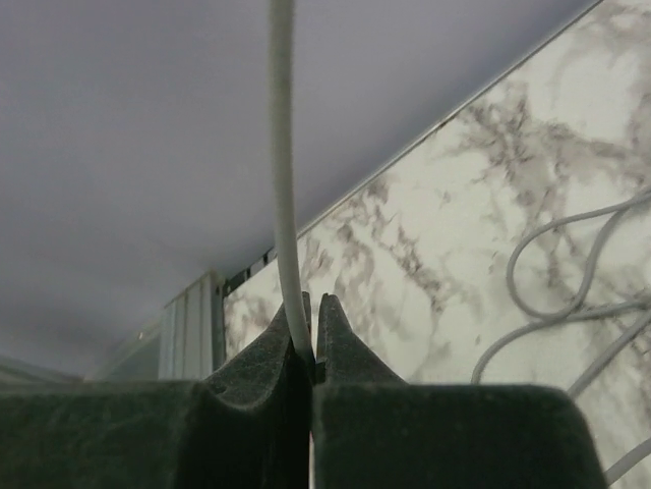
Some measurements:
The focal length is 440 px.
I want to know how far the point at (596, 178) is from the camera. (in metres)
0.304 m
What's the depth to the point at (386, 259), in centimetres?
39.5 cm
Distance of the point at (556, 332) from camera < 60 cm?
yes
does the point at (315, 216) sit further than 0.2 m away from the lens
yes
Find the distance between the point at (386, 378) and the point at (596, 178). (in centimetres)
29.7 cm
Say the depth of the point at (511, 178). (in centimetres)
35.3 cm
